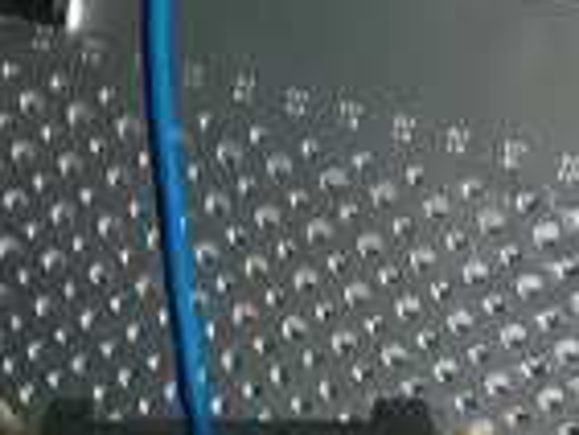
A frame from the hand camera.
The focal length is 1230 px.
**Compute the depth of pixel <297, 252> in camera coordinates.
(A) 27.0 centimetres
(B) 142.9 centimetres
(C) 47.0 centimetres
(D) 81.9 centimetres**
C

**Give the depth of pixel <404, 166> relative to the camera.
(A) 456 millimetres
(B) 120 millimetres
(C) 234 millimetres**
A

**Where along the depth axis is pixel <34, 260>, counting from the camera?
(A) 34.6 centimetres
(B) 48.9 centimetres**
B

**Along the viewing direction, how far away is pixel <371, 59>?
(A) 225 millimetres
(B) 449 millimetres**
B

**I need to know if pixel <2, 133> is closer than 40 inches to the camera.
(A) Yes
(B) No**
A

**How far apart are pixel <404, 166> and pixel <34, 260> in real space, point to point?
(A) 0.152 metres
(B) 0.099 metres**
A

